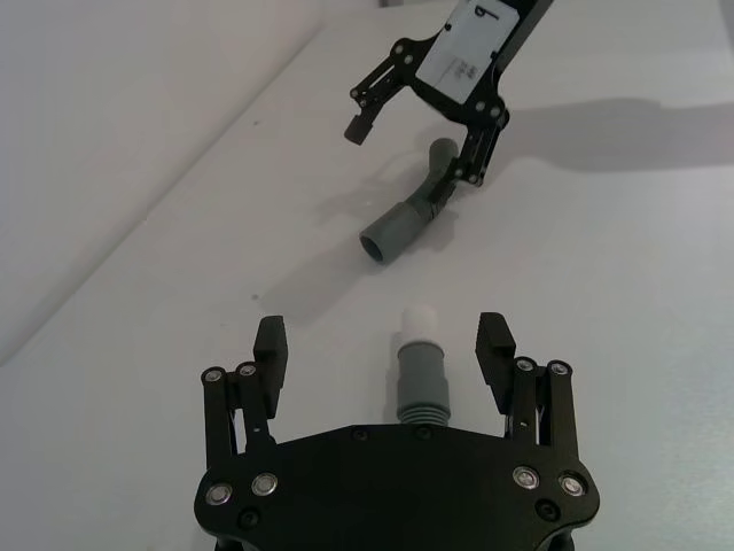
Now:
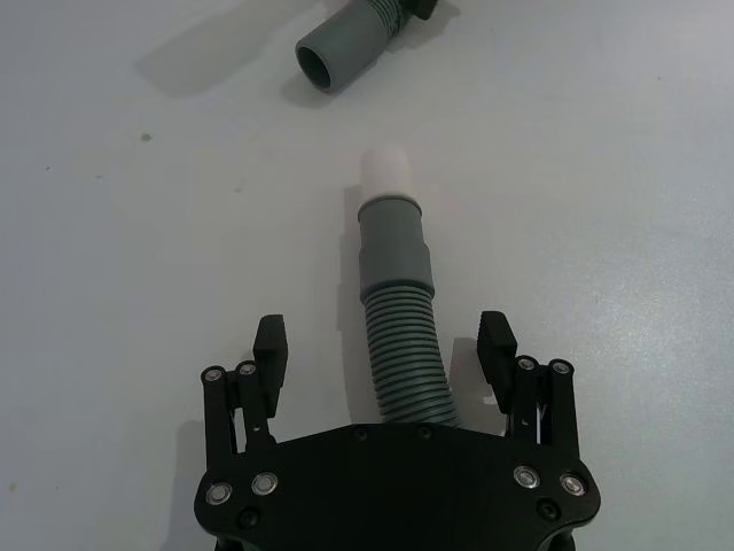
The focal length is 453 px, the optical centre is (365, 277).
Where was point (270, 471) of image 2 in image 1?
on the gripper
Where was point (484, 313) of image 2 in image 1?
on the gripper
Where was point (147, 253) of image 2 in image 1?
hidden
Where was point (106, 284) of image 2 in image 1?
hidden
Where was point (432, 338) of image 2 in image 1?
hidden
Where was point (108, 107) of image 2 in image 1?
[228, 285]
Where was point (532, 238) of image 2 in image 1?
hidden
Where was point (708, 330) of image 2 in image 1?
[675, 464]
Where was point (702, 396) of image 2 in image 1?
[668, 521]
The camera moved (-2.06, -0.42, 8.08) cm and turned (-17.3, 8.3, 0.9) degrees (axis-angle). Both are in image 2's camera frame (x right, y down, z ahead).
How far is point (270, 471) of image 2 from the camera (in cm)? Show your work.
Match in image 1: it moves with the camera, so can't triangulate
Depth by eye ≈ 10.2 cm
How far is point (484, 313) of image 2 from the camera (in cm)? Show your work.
Match in image 1: it moves with the camera, so can't triangulate
Depth by eye ≈ 16.8 cm
